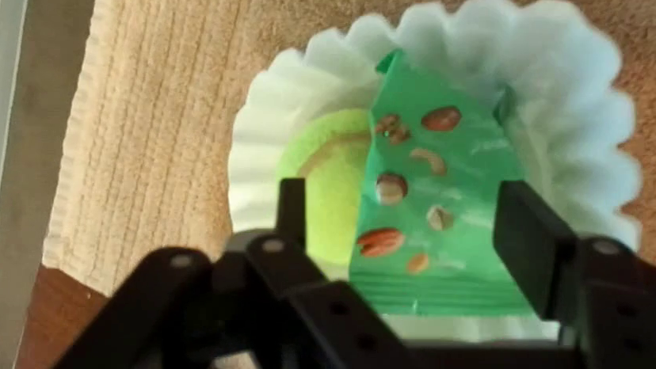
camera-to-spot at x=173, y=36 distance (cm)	30.8
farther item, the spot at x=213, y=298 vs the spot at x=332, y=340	spot at x=213, y=298
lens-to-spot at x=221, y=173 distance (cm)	29.9
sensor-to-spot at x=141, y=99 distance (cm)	32.0
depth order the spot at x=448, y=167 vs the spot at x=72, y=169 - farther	spot at x=72, y=169
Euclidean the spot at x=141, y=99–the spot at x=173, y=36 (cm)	4.1
